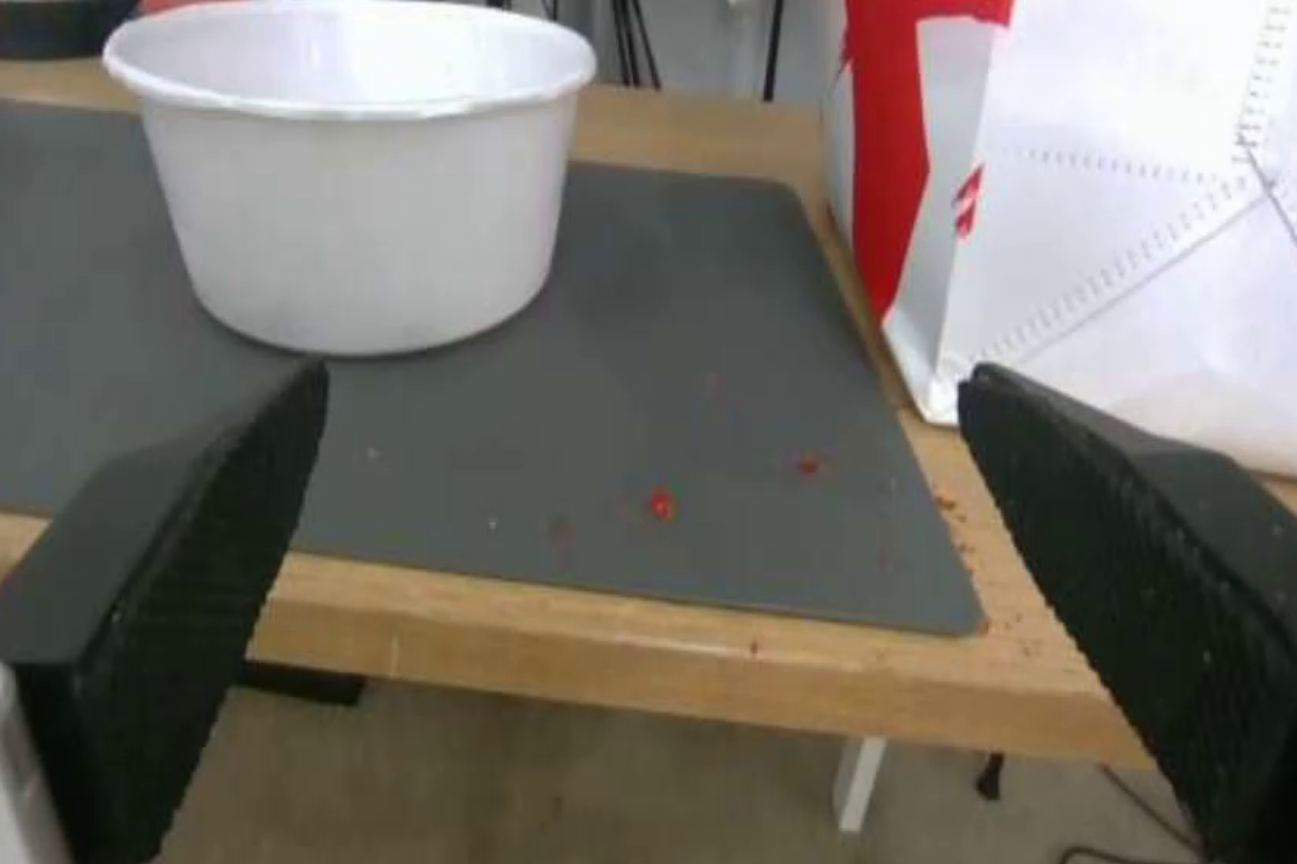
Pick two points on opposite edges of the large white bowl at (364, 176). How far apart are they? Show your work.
Actual span ≈ 18.2 cm
Edge pixels: (156, 176), (566, 176)
Span in the image = 566 − 156 = 410 px
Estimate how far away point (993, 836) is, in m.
1.10
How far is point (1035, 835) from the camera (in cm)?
111.2
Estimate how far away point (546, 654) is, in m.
0.23
